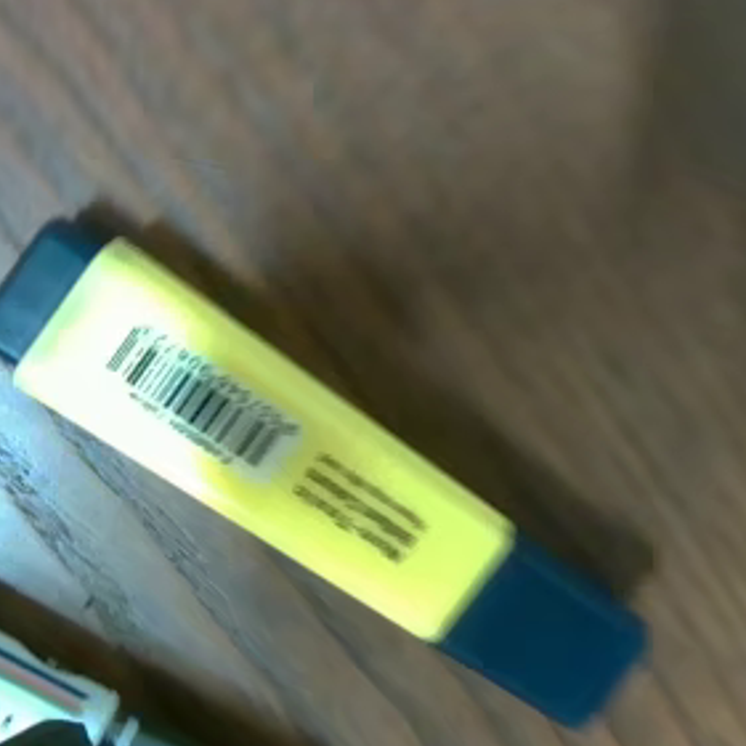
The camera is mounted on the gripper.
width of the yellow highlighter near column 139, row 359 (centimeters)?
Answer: 2.5 centimeters
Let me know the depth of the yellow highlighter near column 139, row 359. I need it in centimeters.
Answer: 12.0 centimeters
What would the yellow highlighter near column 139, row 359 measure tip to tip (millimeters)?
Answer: 114 millimeters
